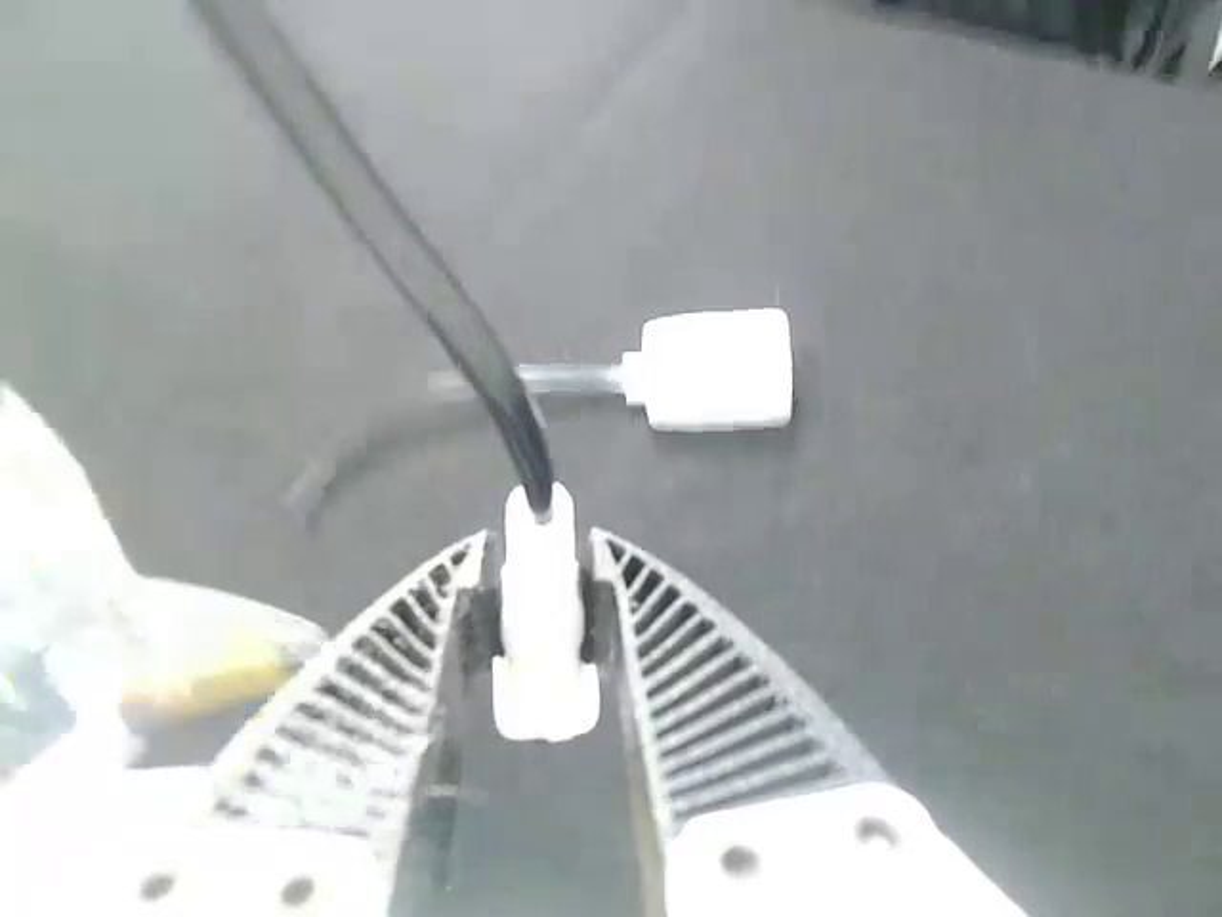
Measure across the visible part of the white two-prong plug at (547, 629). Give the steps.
Physical span ≈ 3.2 cm
Endpoints: (547, 520), (547, 740)
Span in pixels = 740 - 520 = 220 px
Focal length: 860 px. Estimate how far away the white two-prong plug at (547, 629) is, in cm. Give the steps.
Distance = focal length * physical span / span in pixels = 860 * 3.2 / 220 = 12.5 cm
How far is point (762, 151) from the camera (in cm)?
37.7
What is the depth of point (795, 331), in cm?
32.0
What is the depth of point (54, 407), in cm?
35.9
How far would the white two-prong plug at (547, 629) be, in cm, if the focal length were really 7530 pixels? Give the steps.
Distance = focal length * physical span / span in pixels = 7530 * 3.2 / 220 = 109.5 cm
